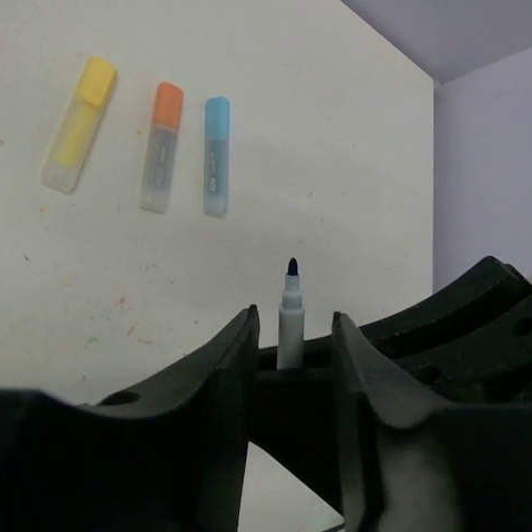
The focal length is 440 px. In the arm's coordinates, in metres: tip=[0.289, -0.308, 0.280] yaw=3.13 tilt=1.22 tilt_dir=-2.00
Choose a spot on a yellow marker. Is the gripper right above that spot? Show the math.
Yellow marker: pixel (72, 143)
Spot straight below the gripper: (295, 320)
Offset right in the picture ≈ -0.004 m
Offset up in the picture ≈ 0.142 m
Picture right, in the arm's axes = (cos(yaw), sin(yaw)) = (cos(3.13), sin(3.13)) = (-1.000, 0.012)
Picture up, in the arm's axes = (-sin(yaw), cos(yaw)) = (-0.012, -1.000)
Move = offset right × picture right + offset up × picture up = -0.004 × (-1.000, 0.012) + 0.142 × (-0.012, -1.000) = (0.002, -0.142) m
Target = tip + move = (0.289, -0.308) + (0.002, -0.142) = (0.291, -0.450) m
Distance to move = √(0.002² + (-0.142)²) = 0.142 m
Lined up (within 0.02 m)? 0.142 ≥ 0.02, so no
